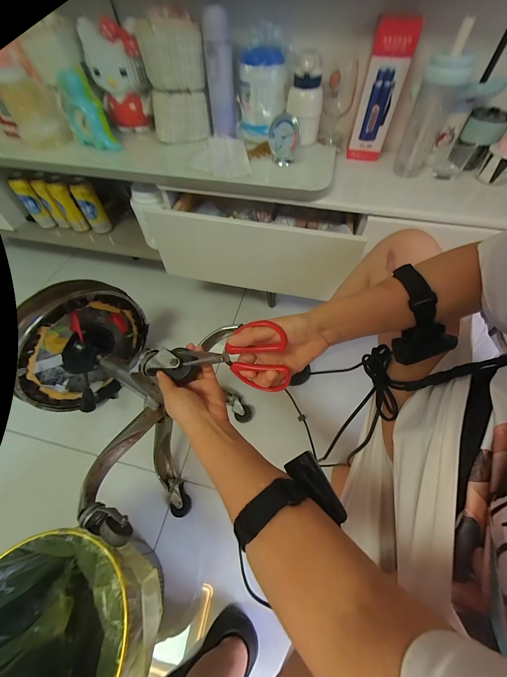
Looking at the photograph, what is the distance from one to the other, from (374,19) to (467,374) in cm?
81.4

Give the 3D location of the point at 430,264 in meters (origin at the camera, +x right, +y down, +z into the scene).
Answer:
(0.211, -0.088, 0.310)

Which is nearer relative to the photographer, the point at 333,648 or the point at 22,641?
the point at 333,648

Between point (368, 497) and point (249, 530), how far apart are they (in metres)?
0.26

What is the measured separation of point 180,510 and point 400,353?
0.57 m

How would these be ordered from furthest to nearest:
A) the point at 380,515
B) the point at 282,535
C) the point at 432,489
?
1. the point at 380,515
2. the point at 432,489
3. the point at 282,535

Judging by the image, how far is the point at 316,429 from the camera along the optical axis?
0.73 m

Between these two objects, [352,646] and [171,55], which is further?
[171,55]

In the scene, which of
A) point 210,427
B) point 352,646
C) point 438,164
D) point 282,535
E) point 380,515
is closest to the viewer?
point 352,646

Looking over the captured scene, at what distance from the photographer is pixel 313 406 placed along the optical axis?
0.74 metres

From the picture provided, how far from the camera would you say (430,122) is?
1.944 feet

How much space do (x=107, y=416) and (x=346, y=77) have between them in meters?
1.10

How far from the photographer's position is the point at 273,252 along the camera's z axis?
648mm

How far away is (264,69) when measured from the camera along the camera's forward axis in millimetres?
570

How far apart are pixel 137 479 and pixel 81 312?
423 millimetres

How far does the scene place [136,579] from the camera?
37.5 centimetres

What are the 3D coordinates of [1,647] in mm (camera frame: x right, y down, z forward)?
(-369, 451, 379)

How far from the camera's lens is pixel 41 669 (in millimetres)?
376

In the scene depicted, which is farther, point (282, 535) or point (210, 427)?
point (210, 427)

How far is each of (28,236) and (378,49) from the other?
1.14 meters

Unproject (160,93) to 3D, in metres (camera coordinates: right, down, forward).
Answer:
(-0.224, -0.588, 0.625)

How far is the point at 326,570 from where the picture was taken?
0.17 m

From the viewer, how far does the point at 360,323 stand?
0.31 m
